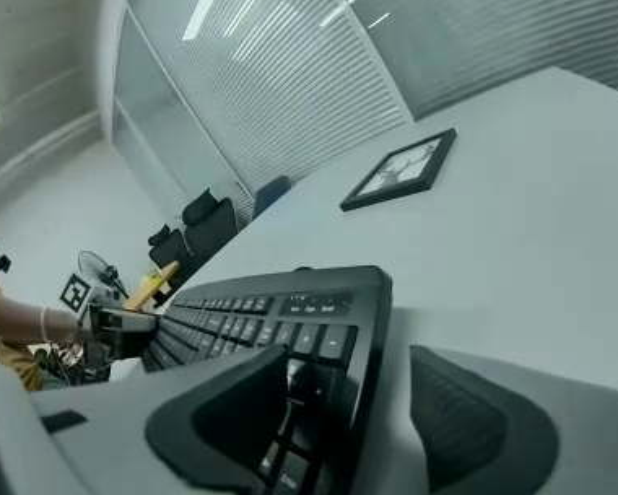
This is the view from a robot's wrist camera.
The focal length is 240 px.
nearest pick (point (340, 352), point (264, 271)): point (340, 352)
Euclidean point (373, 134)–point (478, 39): 46 centimetres
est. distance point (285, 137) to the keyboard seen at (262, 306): 105 centimetres
